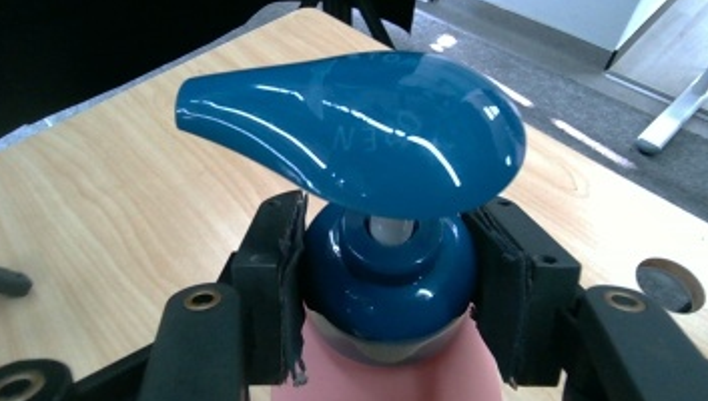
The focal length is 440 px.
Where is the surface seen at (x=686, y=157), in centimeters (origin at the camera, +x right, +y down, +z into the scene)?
(97.0, -12.6, 127.9)

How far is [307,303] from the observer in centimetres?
9.1

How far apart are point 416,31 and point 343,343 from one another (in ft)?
5.807

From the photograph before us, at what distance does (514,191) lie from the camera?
41.4 centimetres

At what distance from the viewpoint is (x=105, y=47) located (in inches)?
45.28

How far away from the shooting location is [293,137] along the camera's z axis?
6.3cm

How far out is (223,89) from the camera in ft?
0.216

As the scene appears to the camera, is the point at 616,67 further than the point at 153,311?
Yes

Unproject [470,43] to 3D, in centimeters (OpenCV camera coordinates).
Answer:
(43.7, -59.2, 164.1)

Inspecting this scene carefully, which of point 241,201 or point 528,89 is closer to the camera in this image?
point 241,201

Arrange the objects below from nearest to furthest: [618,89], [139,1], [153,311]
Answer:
[153,311], [139,1], [618,89]

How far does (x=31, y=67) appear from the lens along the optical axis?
1.042m

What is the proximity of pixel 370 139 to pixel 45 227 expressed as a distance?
0.437m

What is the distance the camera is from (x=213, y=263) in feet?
1.203

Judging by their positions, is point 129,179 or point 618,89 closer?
point 129,179

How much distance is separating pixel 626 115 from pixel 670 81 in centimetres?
25.5

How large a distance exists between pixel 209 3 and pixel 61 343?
123.7 cm

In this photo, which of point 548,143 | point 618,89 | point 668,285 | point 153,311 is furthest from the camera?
point 618,89

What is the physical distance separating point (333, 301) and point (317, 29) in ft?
1.866

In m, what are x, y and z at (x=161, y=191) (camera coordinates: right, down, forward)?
(-0.186, -0.009, 0.416)

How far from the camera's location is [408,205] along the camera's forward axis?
0.062m

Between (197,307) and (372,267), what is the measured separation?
0.031 metres

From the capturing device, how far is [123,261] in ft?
1.208
